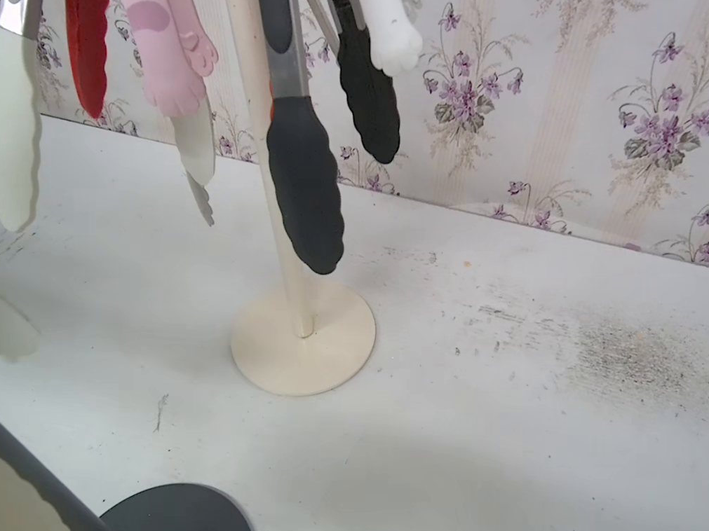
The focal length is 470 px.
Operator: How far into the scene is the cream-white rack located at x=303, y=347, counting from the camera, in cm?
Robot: Approximately 44.3 cm.
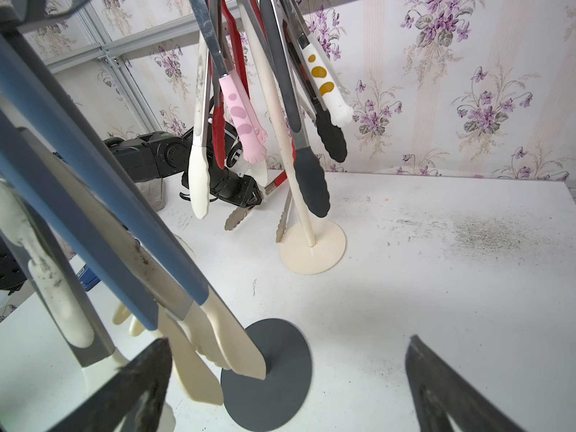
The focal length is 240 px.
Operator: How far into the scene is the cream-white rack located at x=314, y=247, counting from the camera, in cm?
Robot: Approximately 49.8 cm.
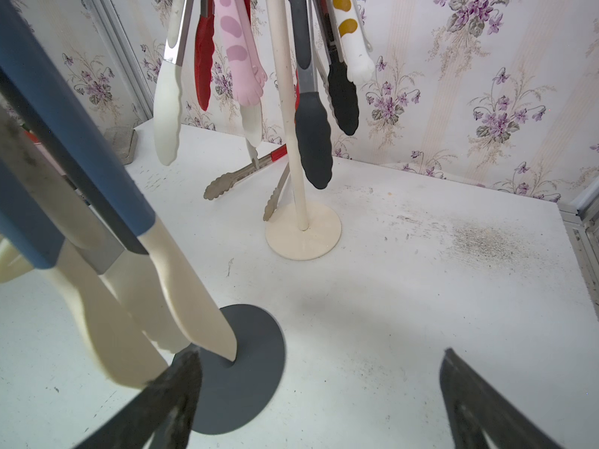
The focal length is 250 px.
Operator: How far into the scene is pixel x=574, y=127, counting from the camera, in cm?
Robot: Approximately 42.9 cm.
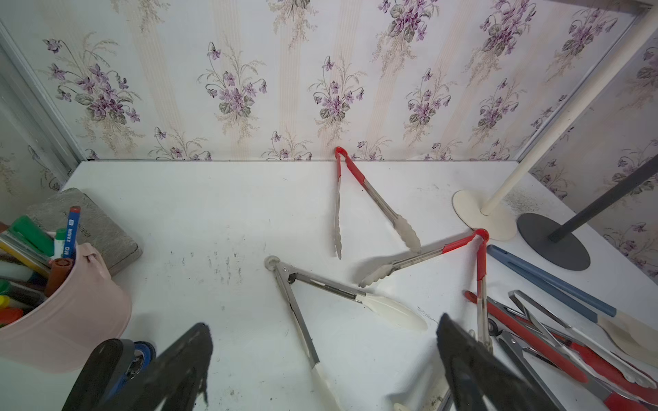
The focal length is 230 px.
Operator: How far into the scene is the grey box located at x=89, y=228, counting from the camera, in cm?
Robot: Approximately 32.1 cm.
